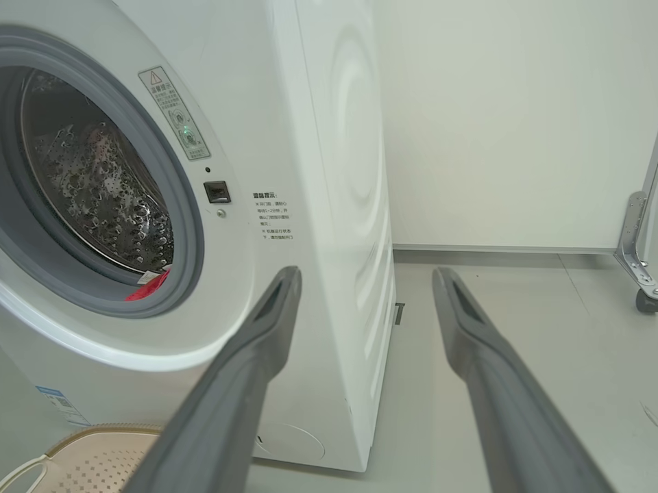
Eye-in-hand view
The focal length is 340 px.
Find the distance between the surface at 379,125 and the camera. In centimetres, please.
62.2
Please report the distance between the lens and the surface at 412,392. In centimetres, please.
62.0
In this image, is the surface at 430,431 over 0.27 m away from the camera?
yep
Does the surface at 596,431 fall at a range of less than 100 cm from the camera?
yep
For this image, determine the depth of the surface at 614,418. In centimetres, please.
49.5
